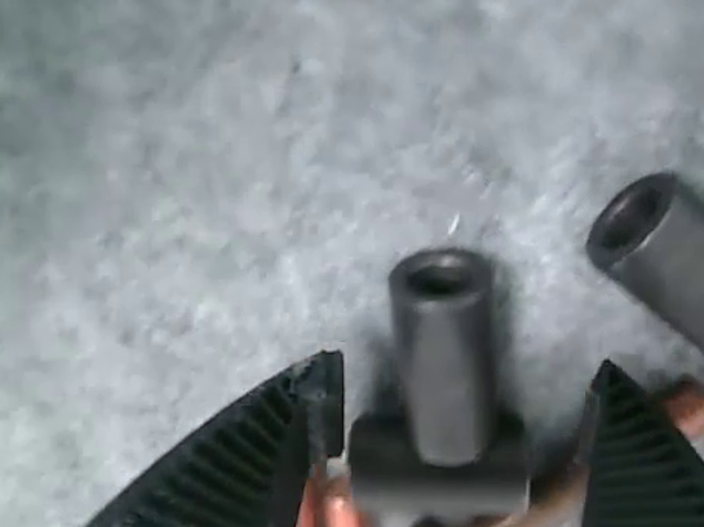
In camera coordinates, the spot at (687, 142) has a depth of 110 millimetres.
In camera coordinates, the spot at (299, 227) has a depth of 127 millimetres.
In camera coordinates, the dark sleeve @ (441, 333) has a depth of 113 millimetres.
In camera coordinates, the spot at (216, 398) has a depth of 149 millimetres.
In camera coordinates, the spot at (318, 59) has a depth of 112 millimetres.
